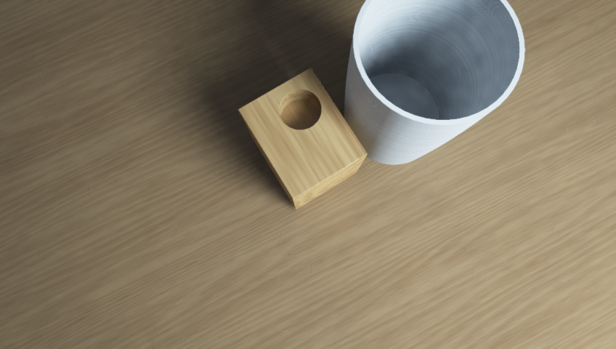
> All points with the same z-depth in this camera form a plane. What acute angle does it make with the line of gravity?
79 deg
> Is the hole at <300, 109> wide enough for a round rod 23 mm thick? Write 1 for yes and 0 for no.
1
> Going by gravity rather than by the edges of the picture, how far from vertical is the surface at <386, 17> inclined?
2 deg
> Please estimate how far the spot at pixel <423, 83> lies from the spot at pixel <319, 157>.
150 mm
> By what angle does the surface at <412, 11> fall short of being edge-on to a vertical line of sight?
2 deg
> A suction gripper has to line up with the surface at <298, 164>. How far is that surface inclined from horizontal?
0 deg
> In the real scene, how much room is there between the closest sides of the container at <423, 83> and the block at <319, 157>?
8 mm
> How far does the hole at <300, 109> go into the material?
22 mm
